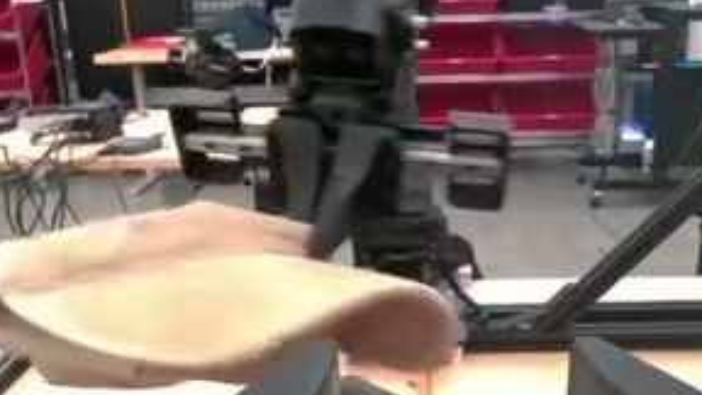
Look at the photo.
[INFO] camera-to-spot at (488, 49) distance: 4.95 metres
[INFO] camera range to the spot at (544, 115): 4.98 metres
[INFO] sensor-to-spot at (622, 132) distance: 4.71 metres
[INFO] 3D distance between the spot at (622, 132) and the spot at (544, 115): 0.51 metres
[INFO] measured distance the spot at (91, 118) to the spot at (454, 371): 1.96 metres
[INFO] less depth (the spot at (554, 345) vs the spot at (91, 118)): the spot at (554, 345)
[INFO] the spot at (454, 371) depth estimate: 0.73 metres
